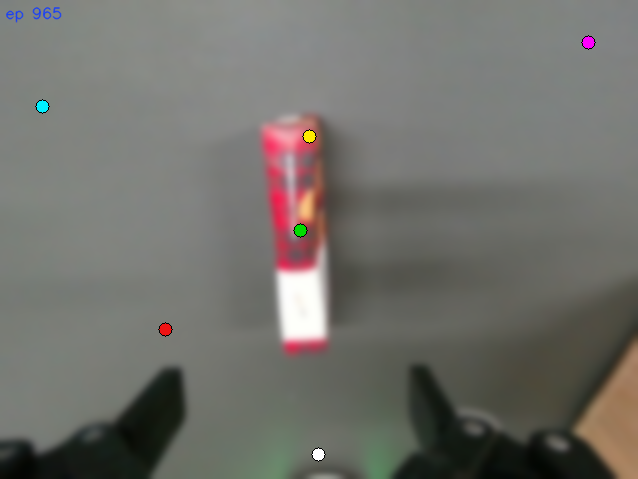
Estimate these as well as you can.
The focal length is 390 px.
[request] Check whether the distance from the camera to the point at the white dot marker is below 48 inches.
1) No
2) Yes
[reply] 2)
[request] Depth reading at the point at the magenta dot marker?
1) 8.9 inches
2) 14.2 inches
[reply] 2)
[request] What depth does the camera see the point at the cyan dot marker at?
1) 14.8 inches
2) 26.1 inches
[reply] 1)
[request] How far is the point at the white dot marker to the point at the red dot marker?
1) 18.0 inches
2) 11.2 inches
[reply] 2)
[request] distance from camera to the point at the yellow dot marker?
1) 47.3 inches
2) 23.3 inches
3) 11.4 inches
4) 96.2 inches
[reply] 3)
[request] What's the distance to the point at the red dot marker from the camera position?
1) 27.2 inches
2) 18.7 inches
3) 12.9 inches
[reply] 2)
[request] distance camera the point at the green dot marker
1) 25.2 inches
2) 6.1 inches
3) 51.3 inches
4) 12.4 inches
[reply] 4)
